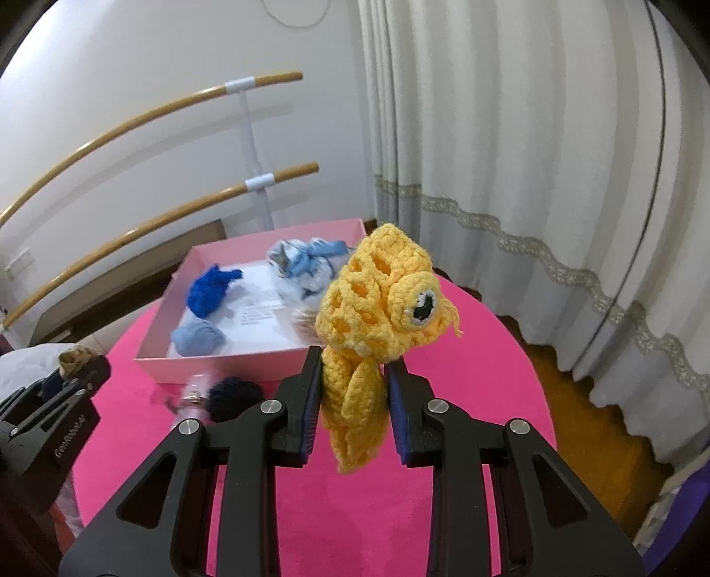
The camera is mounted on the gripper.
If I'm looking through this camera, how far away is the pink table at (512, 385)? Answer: around 200 mm
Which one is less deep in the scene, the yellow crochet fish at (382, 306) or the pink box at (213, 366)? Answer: the yellow crochet fish
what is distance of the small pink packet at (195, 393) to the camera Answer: around 185 mm
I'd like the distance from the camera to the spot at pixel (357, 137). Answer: around 1350 mm
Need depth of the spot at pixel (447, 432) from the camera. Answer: around 63 mm
